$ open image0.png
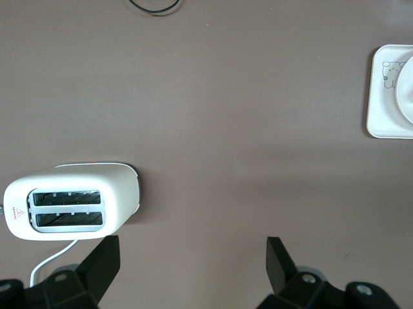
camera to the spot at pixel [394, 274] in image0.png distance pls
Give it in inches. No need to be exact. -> 26
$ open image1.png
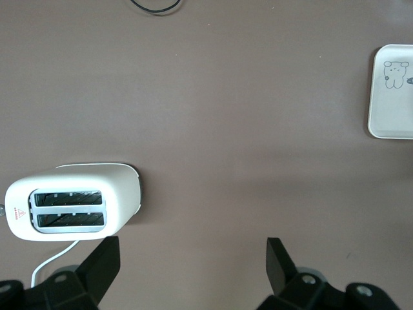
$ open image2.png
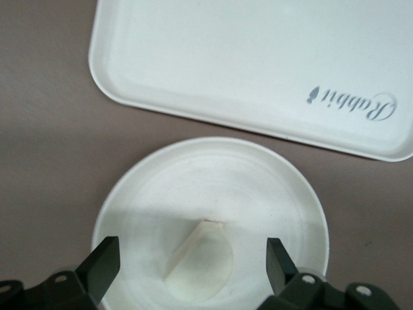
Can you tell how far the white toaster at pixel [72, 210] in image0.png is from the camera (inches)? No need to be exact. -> 19
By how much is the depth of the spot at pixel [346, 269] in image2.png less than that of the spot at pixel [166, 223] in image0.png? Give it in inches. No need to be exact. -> 16
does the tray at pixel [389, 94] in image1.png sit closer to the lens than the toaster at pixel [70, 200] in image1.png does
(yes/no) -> No
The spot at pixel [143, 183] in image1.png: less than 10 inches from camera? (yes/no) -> No
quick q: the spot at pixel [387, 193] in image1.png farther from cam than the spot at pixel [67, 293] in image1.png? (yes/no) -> Yes
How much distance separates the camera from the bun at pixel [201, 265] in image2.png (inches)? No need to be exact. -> 8
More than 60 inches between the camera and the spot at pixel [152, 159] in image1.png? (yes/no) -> No
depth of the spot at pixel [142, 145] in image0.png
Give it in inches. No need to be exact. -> 24
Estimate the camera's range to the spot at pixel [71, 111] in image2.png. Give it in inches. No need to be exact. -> 8
